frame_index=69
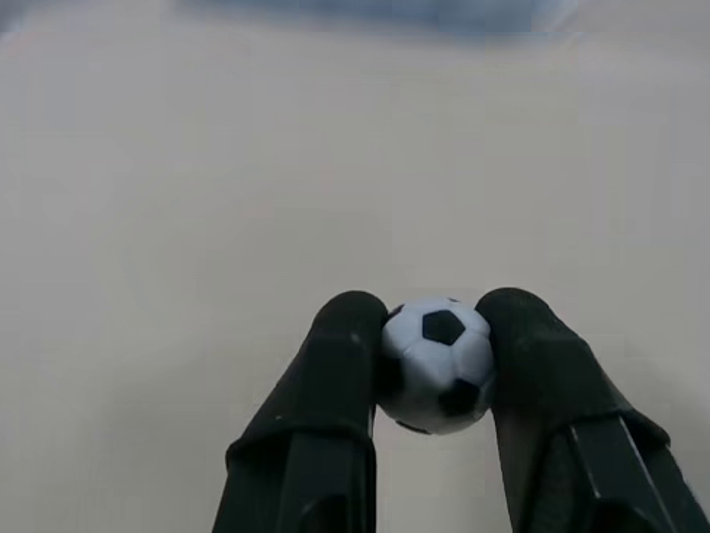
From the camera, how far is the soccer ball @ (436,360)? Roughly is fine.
3 inches

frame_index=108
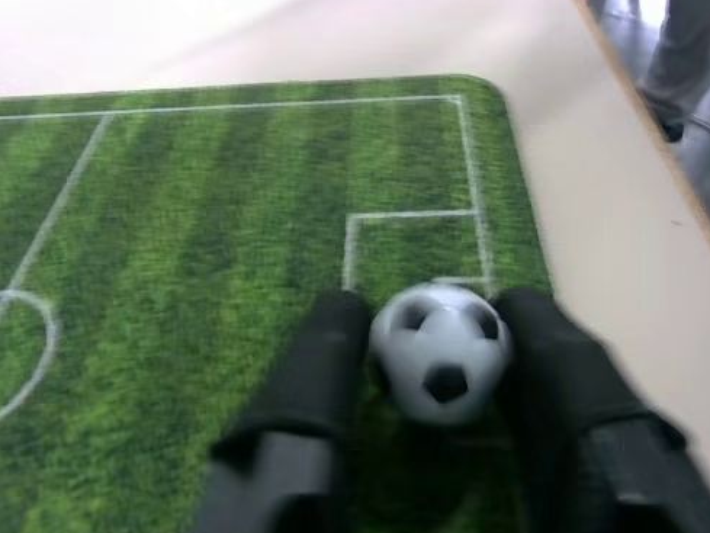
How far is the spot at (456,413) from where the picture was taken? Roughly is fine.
3 inches

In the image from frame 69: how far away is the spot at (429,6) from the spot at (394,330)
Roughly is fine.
12 inches

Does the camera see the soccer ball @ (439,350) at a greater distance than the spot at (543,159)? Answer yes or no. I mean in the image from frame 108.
No

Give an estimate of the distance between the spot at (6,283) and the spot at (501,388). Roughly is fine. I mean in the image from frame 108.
5 inches

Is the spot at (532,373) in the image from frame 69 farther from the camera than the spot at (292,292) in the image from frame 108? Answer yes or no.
No

